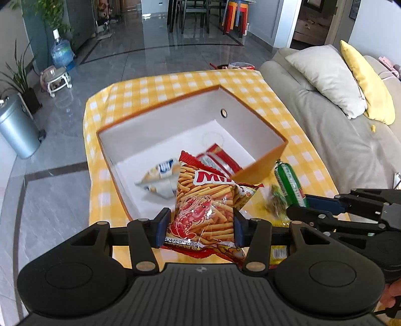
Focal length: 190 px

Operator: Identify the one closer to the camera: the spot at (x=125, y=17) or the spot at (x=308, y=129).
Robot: the spot at (x=308, y=129)
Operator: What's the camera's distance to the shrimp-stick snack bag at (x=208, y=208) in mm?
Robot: approximately 127 mm
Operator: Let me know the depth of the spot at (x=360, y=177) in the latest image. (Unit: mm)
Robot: approximately 462 mm
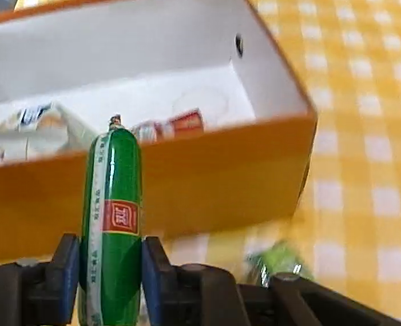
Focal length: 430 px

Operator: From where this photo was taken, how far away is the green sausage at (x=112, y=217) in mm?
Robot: approximately 140 mm
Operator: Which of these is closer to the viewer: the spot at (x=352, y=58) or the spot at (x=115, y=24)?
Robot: the spot at (x=115, y=24)
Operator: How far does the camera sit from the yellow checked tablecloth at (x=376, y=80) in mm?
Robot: approximately 464 mm
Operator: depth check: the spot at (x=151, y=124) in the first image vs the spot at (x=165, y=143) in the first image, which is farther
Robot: the spot at (x=165, y=143) in the first image
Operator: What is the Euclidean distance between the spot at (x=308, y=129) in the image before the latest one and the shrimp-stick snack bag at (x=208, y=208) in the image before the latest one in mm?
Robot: approximately 697 mm
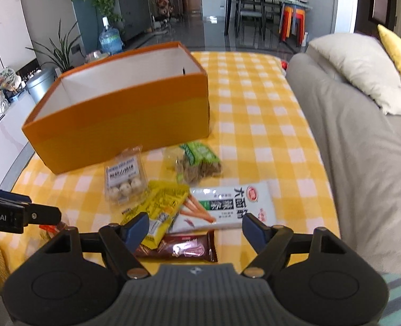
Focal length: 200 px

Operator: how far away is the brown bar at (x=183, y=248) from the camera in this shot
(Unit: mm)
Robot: approximately 195 mm
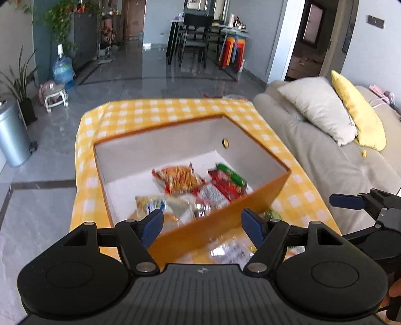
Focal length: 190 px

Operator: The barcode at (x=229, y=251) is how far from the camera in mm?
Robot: approximately 285 mm
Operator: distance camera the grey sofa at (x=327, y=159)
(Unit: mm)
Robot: approximately 598 mm
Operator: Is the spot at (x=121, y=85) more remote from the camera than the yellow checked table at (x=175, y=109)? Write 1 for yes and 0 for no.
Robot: 1
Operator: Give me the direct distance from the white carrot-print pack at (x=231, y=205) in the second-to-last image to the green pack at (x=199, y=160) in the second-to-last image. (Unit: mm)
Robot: approximately 69 mm
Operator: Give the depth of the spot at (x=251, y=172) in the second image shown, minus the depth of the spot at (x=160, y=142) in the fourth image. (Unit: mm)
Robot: -93 mm
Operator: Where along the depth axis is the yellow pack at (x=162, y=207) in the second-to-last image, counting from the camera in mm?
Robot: approximately 222 mm
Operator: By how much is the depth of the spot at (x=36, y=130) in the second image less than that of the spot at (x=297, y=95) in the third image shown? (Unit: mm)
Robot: 353 mm
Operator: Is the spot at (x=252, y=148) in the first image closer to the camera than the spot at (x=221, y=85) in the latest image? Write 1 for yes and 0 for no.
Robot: 1
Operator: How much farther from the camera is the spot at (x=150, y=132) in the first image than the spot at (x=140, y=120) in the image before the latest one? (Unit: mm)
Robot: 125 mm
